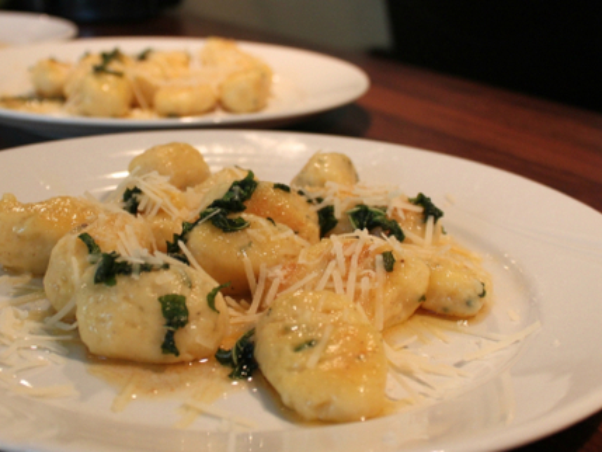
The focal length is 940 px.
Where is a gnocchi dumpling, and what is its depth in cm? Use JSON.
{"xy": [152, 315], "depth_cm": 26.8}
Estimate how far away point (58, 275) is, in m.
0.291
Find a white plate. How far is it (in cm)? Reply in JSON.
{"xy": [11, 79], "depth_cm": 55.9}
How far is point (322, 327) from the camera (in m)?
0.261
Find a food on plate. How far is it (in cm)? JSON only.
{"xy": [244, 274], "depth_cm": 30.7}
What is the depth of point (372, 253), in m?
0.302
